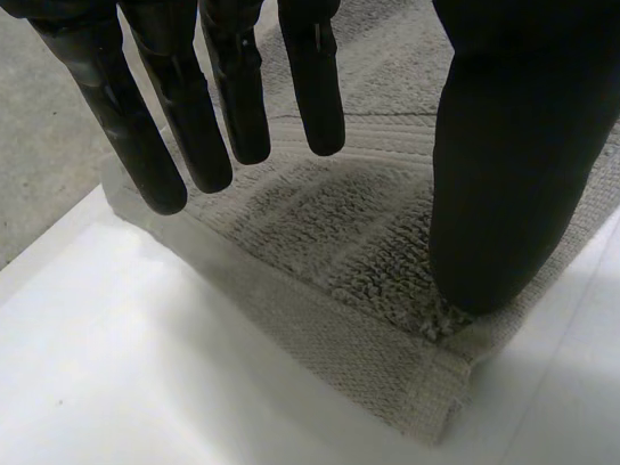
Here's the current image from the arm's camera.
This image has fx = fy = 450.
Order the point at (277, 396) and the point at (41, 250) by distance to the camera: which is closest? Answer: point at (277, 396)
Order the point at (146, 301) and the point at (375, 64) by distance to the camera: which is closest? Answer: point at (146, 301)
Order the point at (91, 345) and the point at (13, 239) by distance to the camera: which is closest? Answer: point at (91, 345)
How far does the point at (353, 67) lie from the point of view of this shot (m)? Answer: 0.262
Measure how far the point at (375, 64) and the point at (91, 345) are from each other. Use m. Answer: 0.203
